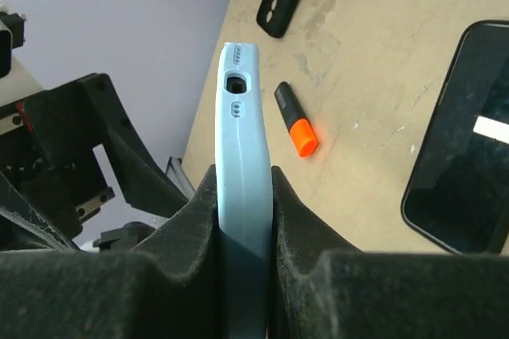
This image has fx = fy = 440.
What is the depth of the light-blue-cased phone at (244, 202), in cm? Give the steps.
Physical span ~ 1.1 cm
Edges: (218, 203), (272, 201)
Span in pixels = sqrt((272 - 218)**2 + (203 - 201)**2) = 54 px
Depth = focal length * physical span / span in pixels = 440 * 1.1 / 54 = 9.0 cm
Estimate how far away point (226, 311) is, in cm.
9.4
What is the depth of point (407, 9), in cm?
36.6
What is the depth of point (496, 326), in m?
0.03
